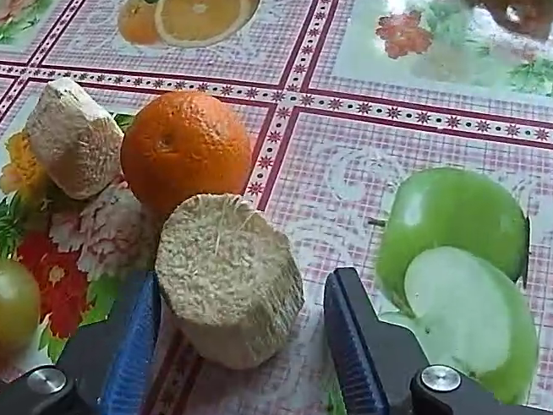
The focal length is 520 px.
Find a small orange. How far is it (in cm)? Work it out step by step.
Location: (185, 143)
Opposite edges: (122, 168), (247, 129)
Size in the image = √((247 − 122)² + (168 − 129)²) = 131 px
Physical size ≈ 3.6 cm
Depth = focal length × physical size / size in the image = 520 × 3.6 / 131 = 14.3 cm
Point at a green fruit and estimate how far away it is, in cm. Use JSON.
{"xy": [458, 208], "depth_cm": 13.4}
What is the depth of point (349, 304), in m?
0.102
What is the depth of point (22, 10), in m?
0.255
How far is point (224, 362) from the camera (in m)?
0.117
